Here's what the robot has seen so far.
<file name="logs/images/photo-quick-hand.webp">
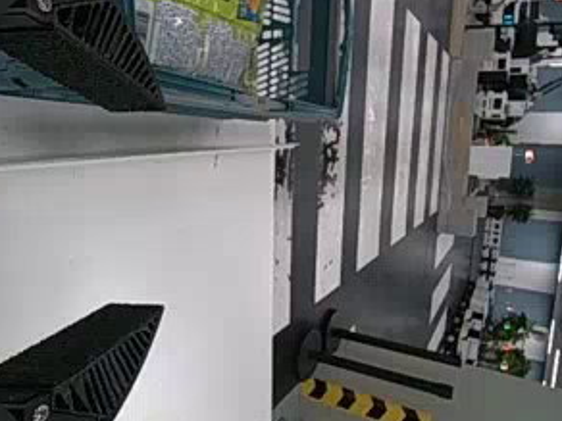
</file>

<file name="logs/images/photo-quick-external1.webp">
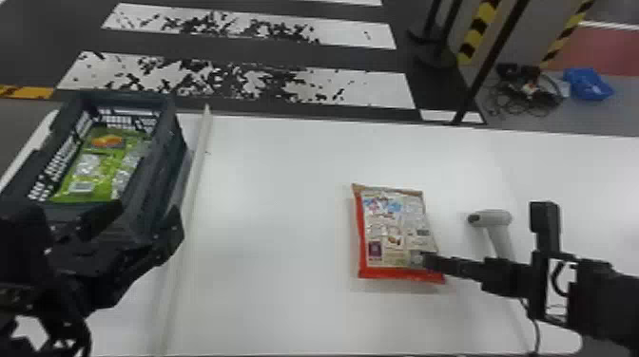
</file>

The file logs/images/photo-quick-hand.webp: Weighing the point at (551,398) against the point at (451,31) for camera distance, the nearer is the point at (551,398).
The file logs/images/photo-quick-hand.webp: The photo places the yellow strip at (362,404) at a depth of 2.4 m.
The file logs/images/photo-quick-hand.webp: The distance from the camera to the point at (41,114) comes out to 0.3 m.
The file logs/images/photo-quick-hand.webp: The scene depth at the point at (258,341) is 0.7 m.
